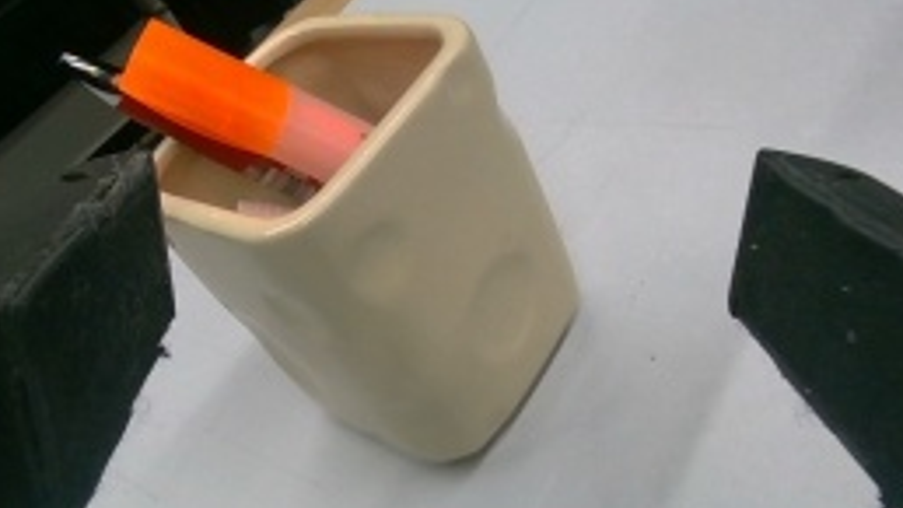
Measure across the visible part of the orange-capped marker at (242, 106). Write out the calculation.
Actual size ~ 2.0 cm
Opposite edges: (225, 141), (259, 72)
Size in the image = sqrt((259 - 225)**2 + (141 - 72)**2) = 77 px
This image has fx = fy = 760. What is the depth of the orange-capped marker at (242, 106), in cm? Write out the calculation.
Depth = focal length * actual size / size in the image = 760 * 2.0 / 77 = 19.7 cm
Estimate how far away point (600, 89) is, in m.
0.330
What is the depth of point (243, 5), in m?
2.239
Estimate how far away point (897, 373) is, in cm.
7.7
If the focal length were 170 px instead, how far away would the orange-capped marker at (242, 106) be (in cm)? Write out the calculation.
Depth = focal length * actual size / size in the image = 170 * 2.0 / 77 = 4.4 cm
